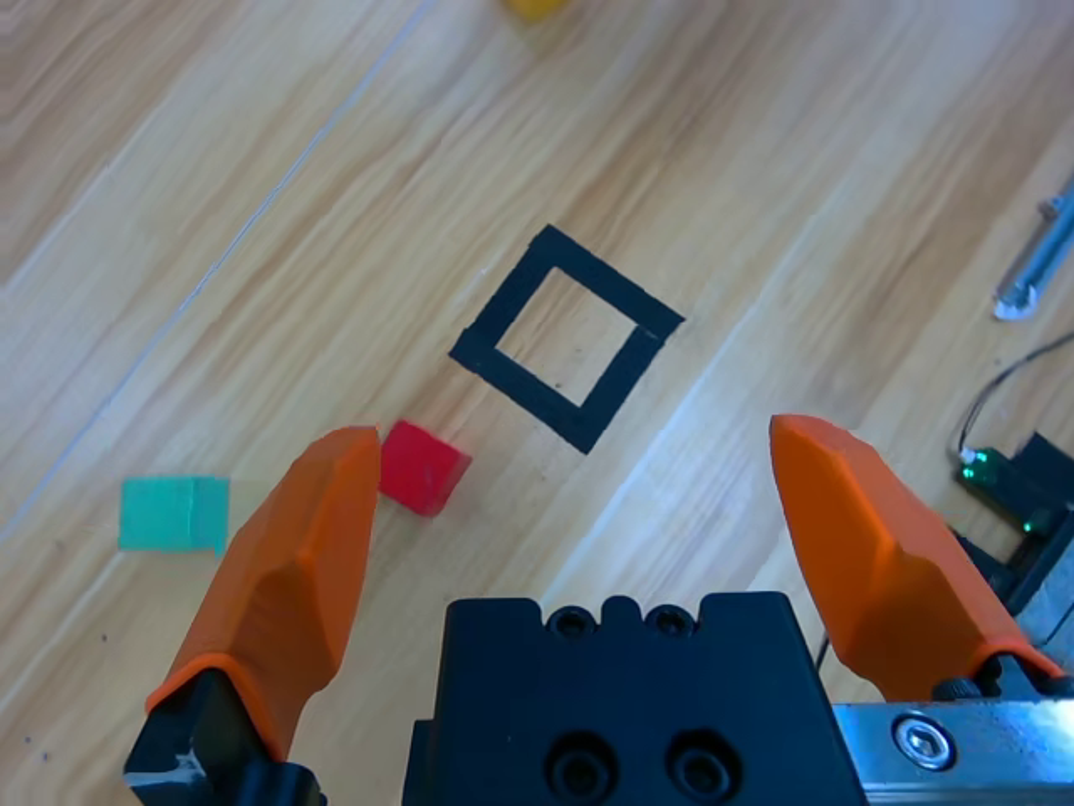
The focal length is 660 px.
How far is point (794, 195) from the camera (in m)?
0.404
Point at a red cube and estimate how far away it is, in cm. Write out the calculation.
Location: (423, 469)
Edge pixels: (399, 501), (435, 438)
Apparent span = √((435 − 399)² + (501 − 438)²) = 73 px
Physical span ≈ 3.8 cm
Depth = focal length × physical span ÷ apparent span = 660 × 3.8 ÷ 73 = 34.4 cm
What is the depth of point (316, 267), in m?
0.410
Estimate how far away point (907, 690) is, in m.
0.095
